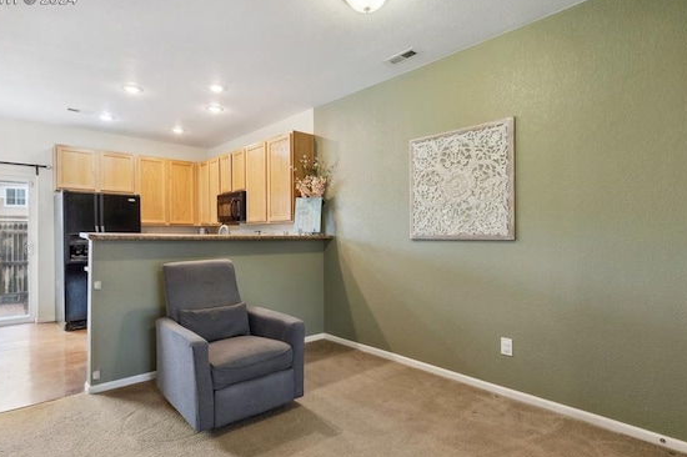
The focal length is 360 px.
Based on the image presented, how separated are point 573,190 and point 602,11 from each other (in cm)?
114

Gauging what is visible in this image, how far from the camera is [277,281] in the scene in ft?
12.5

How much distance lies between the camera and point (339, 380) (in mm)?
3072

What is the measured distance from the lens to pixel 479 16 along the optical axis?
261cm

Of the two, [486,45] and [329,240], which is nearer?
[486,45]

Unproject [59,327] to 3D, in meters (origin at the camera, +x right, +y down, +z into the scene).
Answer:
(-3.81, 1.33, 4.62)

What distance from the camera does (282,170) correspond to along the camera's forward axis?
14.2ft

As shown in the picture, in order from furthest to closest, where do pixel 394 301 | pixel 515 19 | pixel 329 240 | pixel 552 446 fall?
pixel 329 240 → pixel 394 301 → pixel 515 19 → pixel 552 446

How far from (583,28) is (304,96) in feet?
8.46

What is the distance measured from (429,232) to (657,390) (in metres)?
1.76

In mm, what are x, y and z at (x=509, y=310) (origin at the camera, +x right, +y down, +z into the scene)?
(1254, 624, 2836)

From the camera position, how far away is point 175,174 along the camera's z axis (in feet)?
19.2

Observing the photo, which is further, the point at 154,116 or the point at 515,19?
the point at 154,116

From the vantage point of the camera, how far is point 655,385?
2.25m

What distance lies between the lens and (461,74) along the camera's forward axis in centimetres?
309

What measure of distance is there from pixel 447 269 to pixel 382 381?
1.11 m

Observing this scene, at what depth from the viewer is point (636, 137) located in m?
2.31

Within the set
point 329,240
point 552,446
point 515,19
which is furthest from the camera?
point 329,240

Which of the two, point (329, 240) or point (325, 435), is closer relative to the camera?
point (325, 435)

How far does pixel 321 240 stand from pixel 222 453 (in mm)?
2551

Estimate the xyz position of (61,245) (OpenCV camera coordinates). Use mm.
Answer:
(-3747, 223, 4580)

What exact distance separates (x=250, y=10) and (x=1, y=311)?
538cm

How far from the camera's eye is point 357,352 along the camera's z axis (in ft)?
12.5
